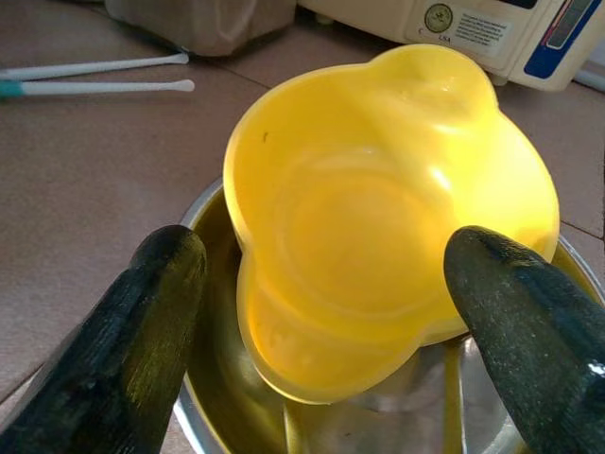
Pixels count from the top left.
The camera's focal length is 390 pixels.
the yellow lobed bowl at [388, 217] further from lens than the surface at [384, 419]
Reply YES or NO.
YES.
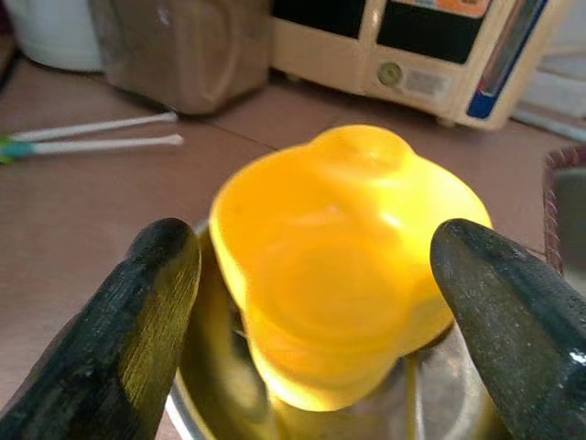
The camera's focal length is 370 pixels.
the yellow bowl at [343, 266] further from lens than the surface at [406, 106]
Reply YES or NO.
NO.
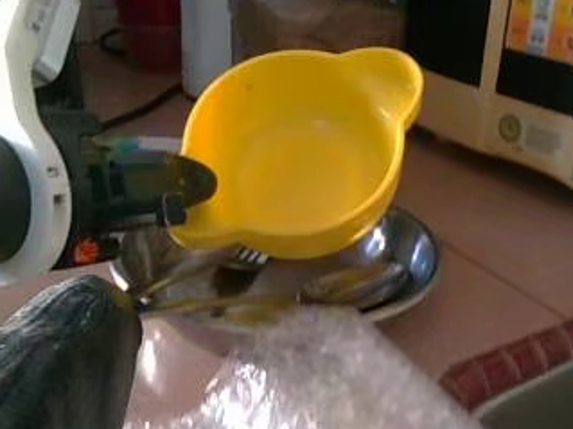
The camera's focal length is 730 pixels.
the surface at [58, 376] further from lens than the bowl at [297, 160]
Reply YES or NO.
NO.
